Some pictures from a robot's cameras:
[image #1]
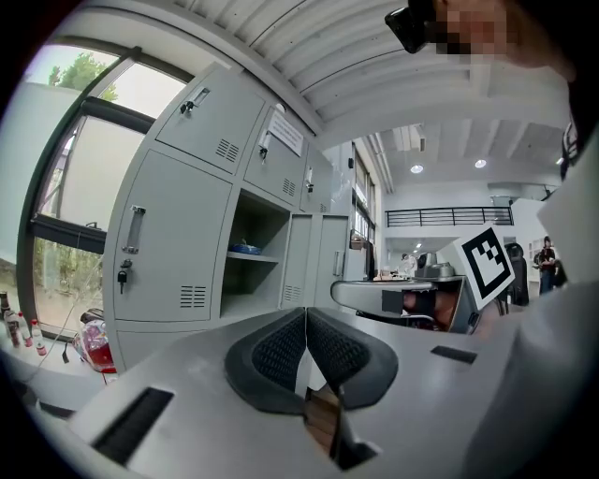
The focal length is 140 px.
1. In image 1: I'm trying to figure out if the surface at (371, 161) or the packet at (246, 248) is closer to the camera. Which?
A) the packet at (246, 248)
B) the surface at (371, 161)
A) the packet at (246, 248)
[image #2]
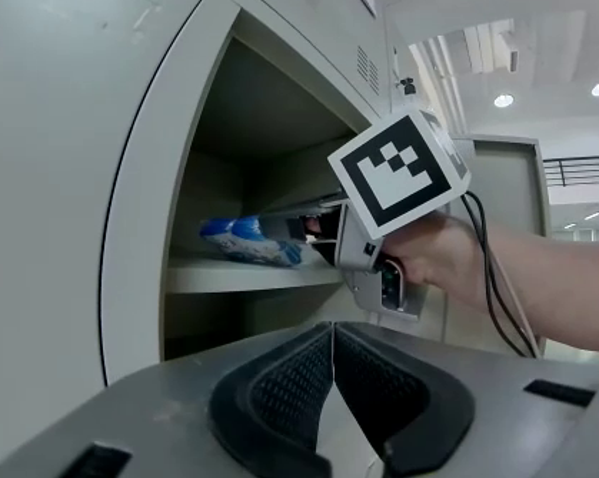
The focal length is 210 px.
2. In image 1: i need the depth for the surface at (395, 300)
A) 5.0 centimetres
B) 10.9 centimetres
B) 10.9 centimetres
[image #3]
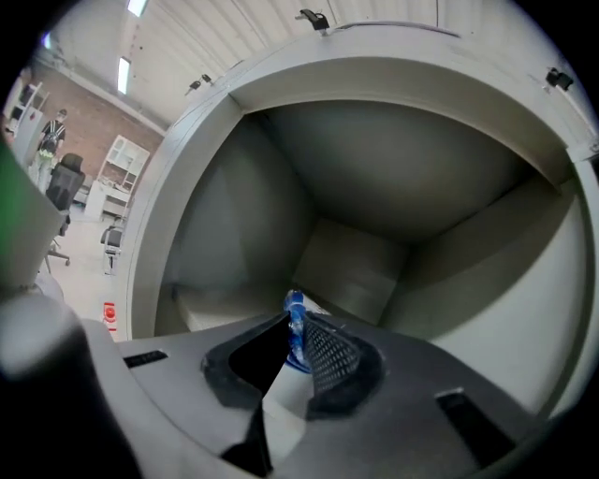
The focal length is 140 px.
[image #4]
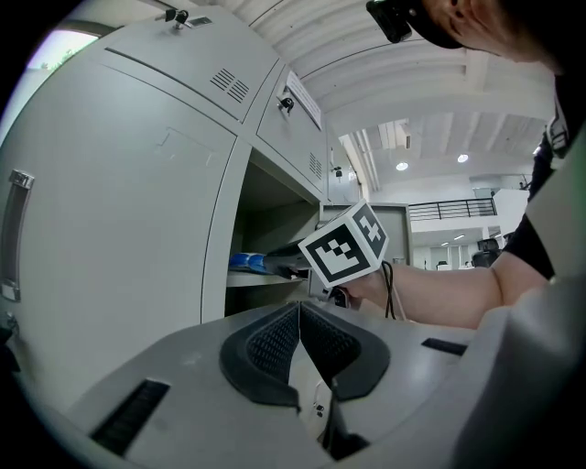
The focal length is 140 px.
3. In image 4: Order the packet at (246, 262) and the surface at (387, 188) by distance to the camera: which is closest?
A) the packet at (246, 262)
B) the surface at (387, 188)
A) the packet at (246, 262)
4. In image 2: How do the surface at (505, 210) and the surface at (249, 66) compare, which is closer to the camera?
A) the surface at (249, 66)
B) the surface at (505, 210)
A) the surface at (249, 66)
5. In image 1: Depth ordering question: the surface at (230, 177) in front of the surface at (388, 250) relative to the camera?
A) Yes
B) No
A) Yes
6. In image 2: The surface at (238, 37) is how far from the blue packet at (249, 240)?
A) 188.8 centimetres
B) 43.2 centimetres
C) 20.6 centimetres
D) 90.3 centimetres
C) 20.6 centimetres
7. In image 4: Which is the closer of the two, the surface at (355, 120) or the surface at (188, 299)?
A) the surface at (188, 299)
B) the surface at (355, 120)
A) the surface at (188, 299)
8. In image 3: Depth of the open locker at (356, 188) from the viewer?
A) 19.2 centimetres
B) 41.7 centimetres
A) 19.2 centimetres
